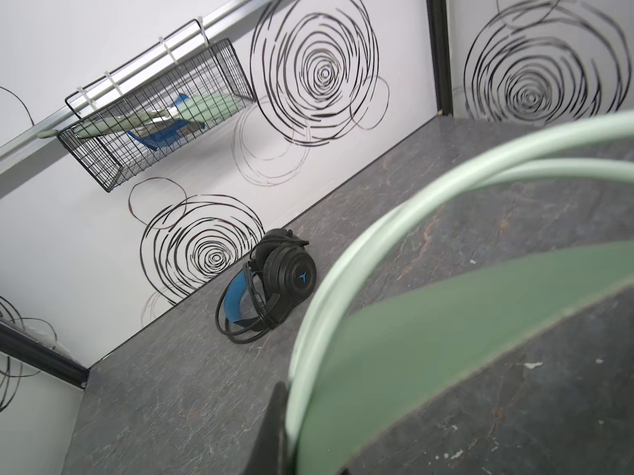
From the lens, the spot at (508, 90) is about 66 centimetres away.
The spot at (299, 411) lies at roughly 7 centimetres from the camera.
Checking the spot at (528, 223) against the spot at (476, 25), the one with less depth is the spot at (528, 223).
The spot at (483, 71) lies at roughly 68 centimetres from the camera.
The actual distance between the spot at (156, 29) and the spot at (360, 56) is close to 44 centimetres.
